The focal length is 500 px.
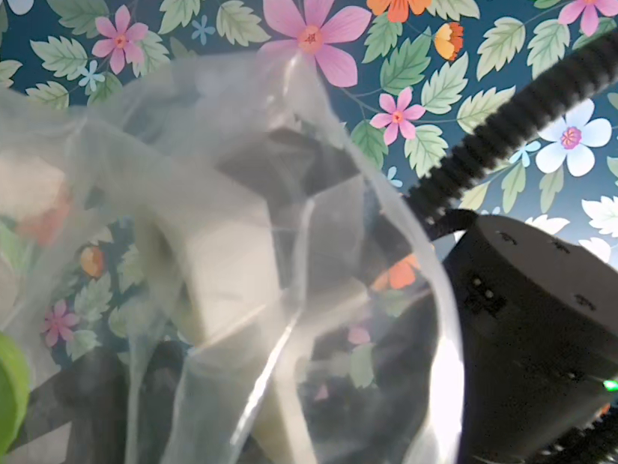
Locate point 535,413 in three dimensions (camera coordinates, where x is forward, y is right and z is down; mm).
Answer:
(179, 65, 53)

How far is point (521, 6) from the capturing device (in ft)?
2.386

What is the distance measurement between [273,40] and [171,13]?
0.419 ft

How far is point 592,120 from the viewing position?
775 millimetres

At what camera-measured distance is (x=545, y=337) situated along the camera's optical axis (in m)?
0.165

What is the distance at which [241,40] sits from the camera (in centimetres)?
63.5

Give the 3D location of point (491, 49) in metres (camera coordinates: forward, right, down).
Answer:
(0.725, 0.200, -0.202)

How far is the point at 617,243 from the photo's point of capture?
2.662ft

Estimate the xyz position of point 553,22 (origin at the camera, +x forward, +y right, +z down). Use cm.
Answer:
(74.1, 26.9, -22.8)

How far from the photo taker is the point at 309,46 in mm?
661

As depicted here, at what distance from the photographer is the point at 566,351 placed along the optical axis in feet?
0.548

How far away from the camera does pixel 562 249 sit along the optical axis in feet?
0.646

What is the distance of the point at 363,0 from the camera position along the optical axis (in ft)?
2.202
